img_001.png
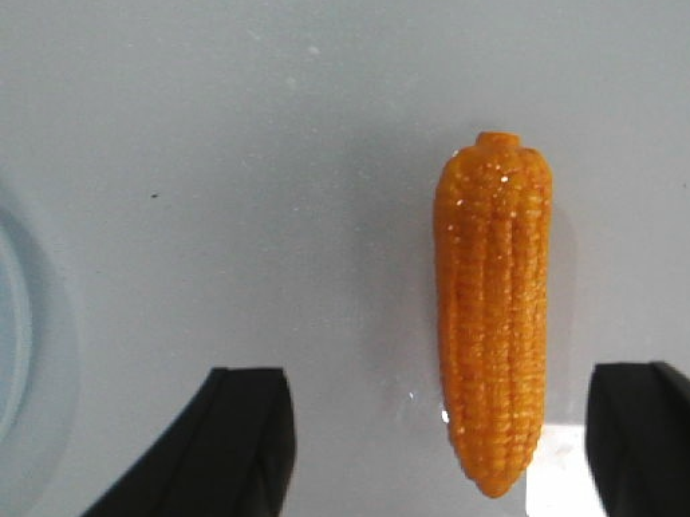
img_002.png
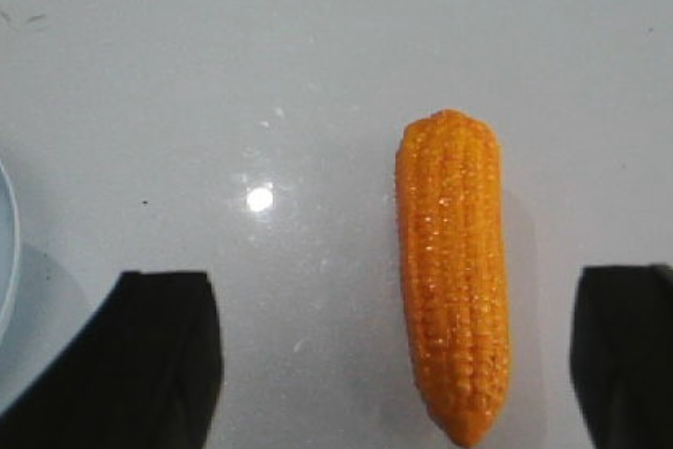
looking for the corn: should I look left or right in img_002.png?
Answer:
right
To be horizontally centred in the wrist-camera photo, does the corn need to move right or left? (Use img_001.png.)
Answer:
left
